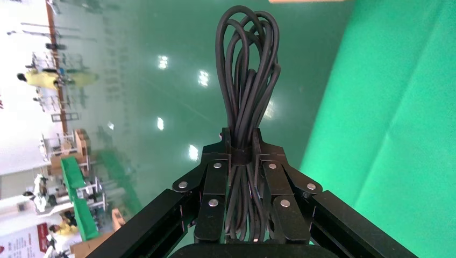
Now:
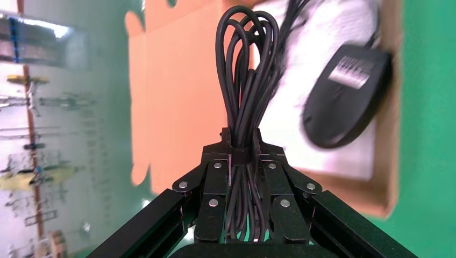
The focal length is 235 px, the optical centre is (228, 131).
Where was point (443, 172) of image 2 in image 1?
out of view
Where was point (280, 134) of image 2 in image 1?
out of view
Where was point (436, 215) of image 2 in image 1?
out of view
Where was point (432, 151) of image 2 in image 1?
out of view
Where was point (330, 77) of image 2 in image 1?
out of view
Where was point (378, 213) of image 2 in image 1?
out of view
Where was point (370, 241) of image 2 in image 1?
on the gripper
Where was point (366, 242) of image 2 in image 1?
on the gripper
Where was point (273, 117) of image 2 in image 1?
out of view
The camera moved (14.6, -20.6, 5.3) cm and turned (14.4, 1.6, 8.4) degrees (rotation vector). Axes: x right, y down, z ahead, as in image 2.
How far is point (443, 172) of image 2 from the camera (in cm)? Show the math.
Same point in image 1: out of view, so can't triangulate
Depth by eye ≈ 18.8 cm
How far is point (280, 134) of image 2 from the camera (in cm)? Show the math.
Same point in image 1: out of view, so can't triangulate
Depth by eye ≈ 28.1 cm
